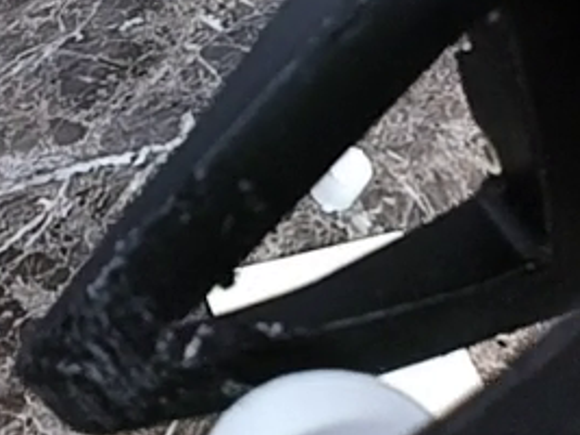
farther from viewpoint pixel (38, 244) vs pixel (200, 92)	pixel (200, 92)
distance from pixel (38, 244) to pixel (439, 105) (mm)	247
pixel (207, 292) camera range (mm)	73
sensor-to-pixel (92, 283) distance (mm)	69
